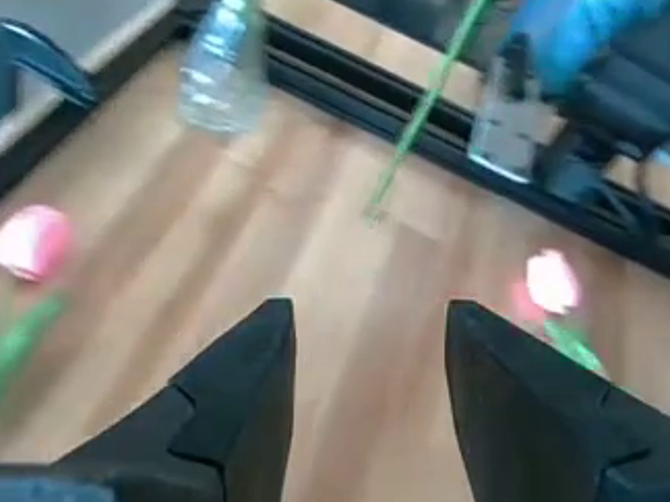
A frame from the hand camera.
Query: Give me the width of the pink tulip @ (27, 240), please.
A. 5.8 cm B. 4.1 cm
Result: B
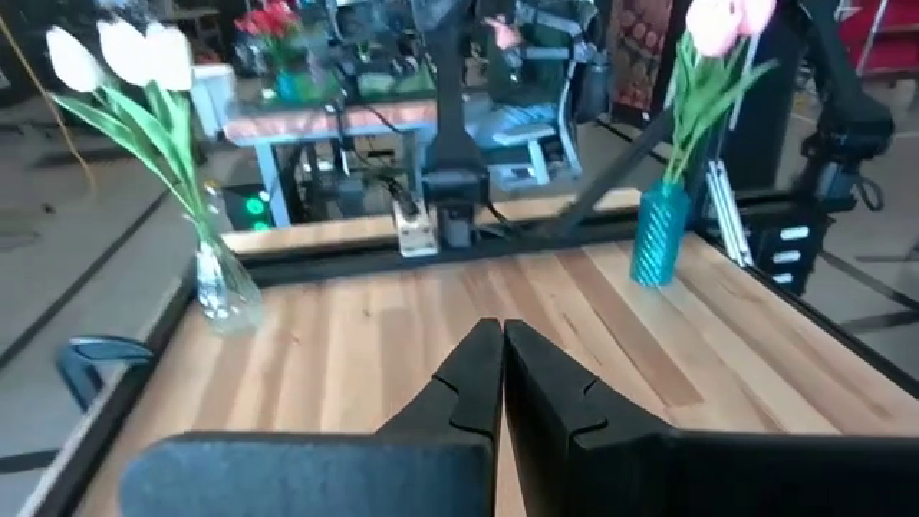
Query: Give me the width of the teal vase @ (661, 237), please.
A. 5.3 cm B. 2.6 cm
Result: A
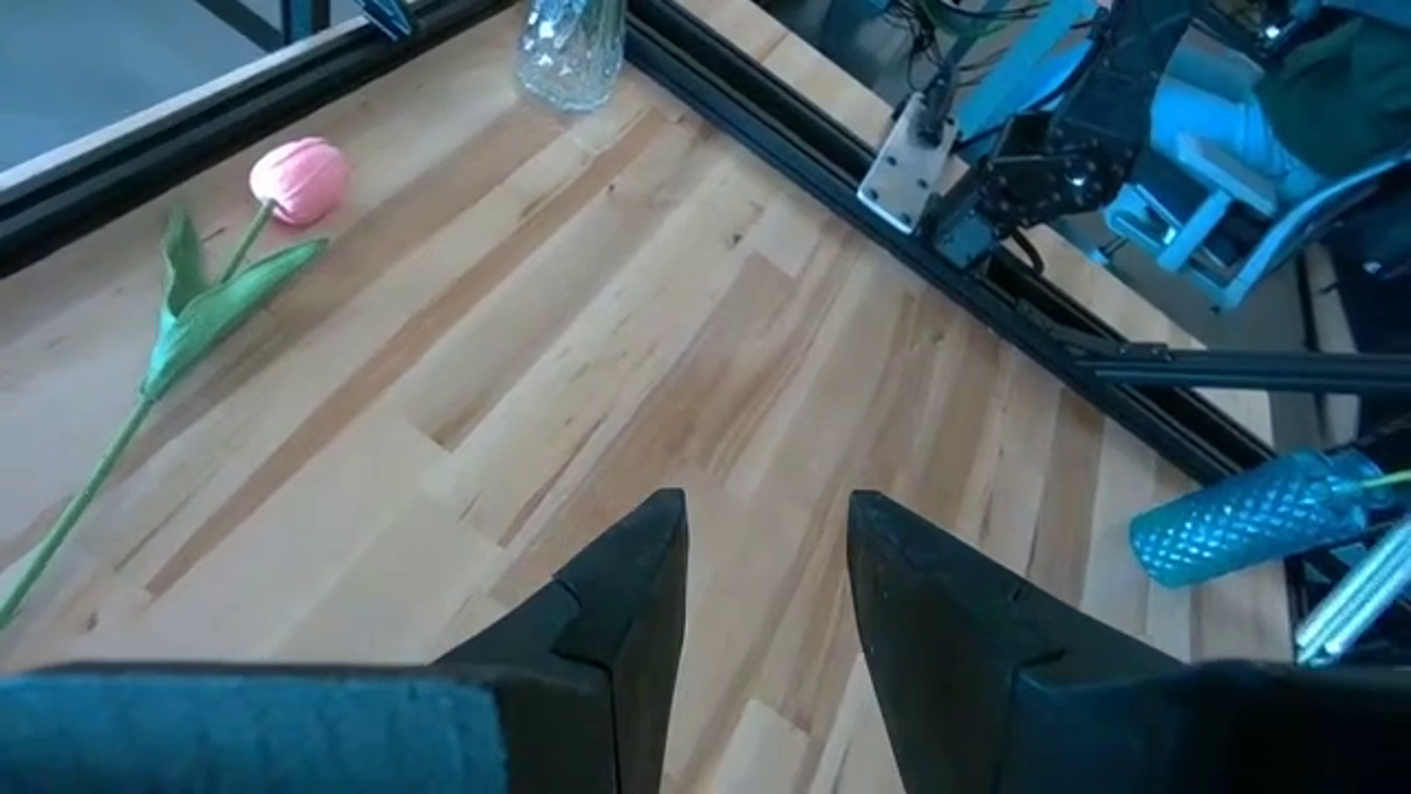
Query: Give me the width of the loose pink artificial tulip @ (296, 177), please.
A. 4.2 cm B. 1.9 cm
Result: A
